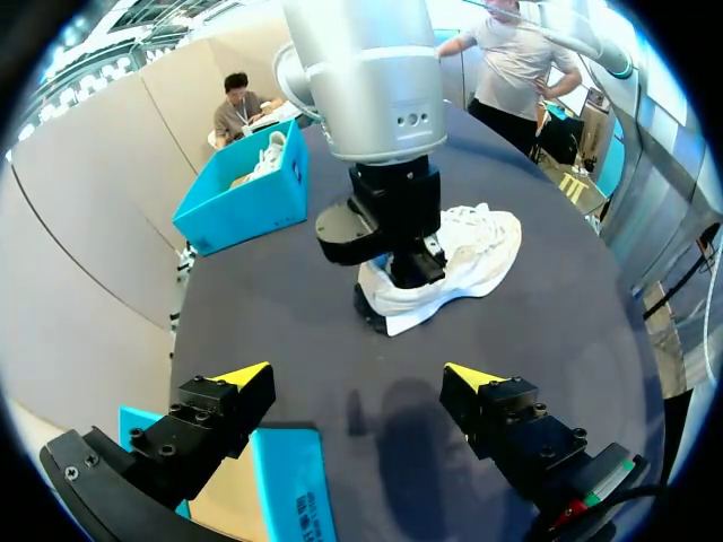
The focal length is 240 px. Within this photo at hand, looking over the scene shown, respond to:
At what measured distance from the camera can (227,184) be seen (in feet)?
2.264

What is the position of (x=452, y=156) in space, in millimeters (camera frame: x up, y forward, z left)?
(323, 550, -250)

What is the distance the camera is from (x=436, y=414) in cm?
25.5

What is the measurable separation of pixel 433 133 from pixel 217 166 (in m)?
0.768

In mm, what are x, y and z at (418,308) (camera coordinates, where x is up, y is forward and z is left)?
(-42, 305, -78)

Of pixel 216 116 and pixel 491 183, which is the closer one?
pixel 491 183

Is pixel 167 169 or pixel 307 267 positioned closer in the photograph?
pixel 307 267

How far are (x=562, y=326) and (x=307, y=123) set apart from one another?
6.569ft

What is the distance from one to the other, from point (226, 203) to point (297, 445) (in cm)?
44.6

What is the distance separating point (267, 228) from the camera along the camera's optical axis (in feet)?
1.643

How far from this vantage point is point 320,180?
1.937 ft

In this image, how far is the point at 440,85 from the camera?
0.116 m

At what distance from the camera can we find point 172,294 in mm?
1460

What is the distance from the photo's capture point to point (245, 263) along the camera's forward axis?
47.4cm

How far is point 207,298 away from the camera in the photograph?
17.53 inches

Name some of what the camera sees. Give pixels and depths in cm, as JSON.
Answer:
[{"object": "shoe", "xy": [480, 250], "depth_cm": 26.7}]

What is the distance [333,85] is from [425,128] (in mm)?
65

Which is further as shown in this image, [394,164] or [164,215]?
[164,215]
